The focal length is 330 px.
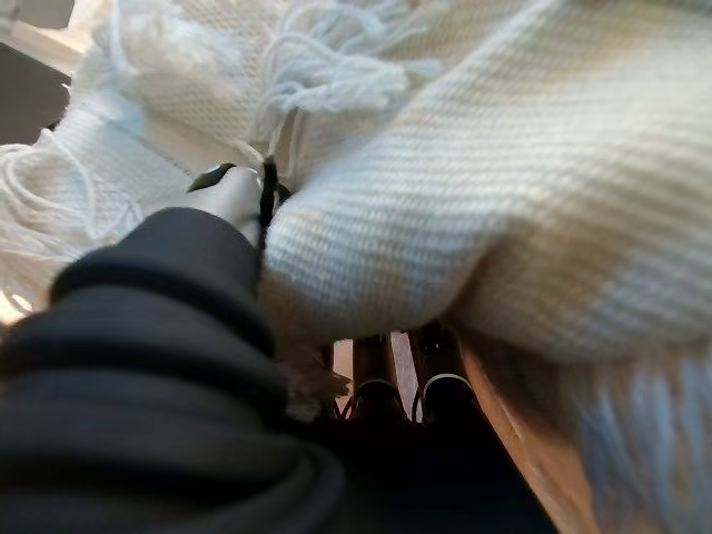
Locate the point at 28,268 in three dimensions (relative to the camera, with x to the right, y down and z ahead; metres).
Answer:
(-0.099, 0.000, 0.110)

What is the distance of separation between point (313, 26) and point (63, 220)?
0.335 ft

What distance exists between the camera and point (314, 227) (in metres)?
0.08

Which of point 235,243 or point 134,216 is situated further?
point 134,216

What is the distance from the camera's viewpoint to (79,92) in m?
0.12

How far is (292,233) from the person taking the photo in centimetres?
7.9

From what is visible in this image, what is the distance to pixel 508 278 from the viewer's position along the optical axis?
66mm

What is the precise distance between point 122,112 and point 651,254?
150mm

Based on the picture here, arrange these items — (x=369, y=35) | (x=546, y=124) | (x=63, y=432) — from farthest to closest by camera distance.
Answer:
1. (x=369, y=35)
2. (x=546, y=124)
3. (x=63, y=432)

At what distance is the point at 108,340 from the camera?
0.04 metres

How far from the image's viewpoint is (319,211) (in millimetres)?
77

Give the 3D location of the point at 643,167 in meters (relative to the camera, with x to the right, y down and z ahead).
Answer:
(0.049, -0.016, 0.050)

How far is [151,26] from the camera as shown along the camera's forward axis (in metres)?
0.11

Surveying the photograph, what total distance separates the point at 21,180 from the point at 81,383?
11.2 cm

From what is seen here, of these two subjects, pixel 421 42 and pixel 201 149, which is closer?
pixel 421 42

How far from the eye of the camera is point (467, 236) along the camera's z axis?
62 mm

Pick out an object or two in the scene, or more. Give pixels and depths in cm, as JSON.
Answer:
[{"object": "knitted cover", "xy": [501, 167], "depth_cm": 6.2}]

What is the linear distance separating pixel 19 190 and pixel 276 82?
9.6 cm
